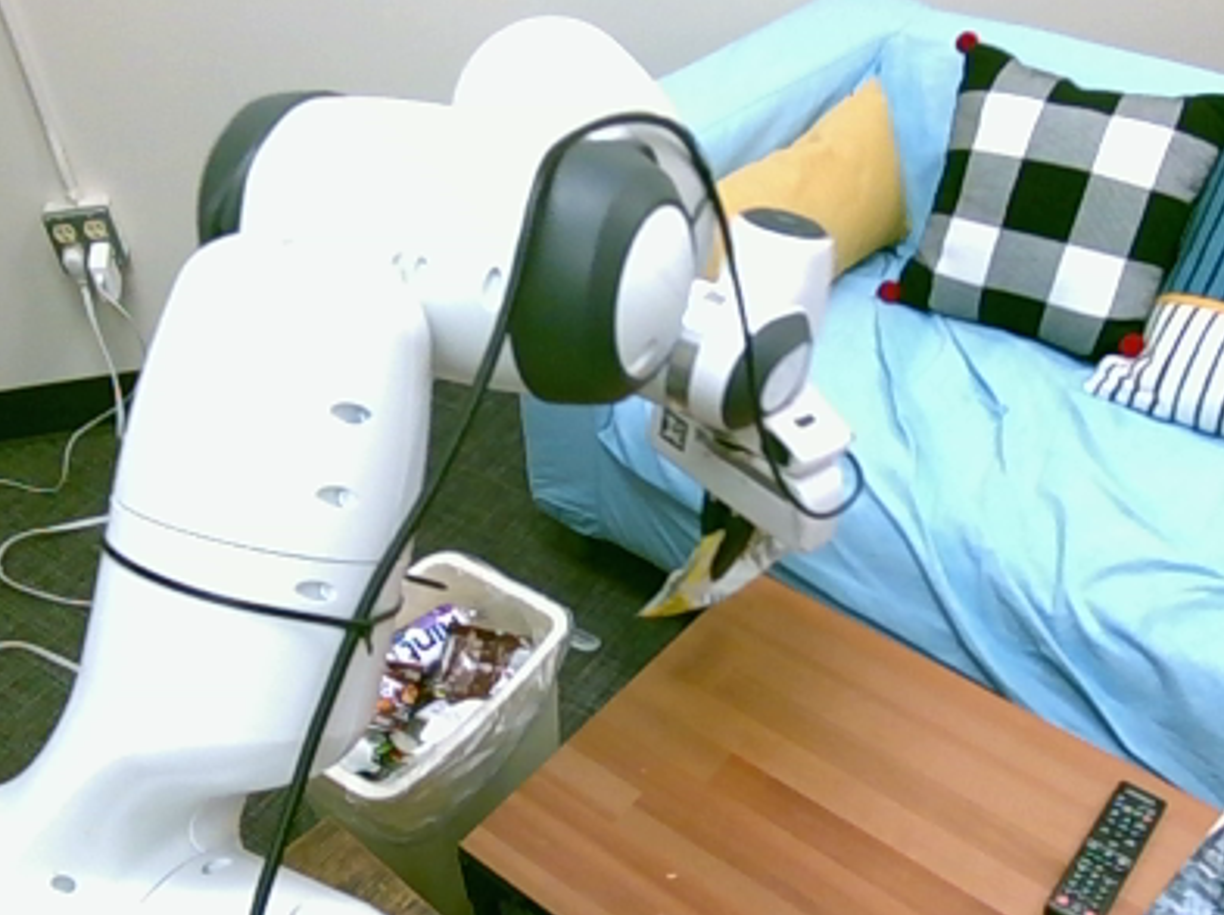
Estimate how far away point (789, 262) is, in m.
0.870
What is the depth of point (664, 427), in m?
1.080
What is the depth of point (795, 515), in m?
0.994
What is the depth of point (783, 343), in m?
0.848
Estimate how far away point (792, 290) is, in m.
0.871
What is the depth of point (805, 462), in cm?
94.9
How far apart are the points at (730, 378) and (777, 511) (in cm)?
19.0
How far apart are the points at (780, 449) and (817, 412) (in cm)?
5.3
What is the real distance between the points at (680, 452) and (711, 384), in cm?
22.6
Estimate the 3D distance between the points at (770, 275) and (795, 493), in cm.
18.4
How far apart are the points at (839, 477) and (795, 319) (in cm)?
16.1
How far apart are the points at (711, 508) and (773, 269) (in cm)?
26.6
